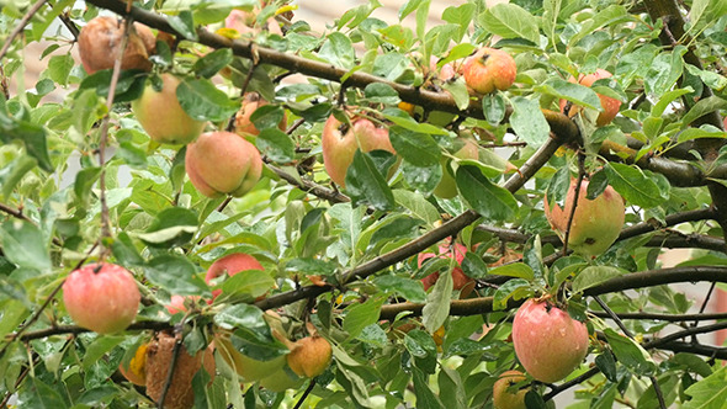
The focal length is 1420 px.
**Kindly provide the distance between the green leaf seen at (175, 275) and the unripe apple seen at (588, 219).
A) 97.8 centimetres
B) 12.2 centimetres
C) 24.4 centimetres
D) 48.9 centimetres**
D

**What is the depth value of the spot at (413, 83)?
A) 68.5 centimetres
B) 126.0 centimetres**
B

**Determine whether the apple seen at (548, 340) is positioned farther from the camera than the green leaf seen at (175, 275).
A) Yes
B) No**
A

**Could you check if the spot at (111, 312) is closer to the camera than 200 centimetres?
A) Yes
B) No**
A

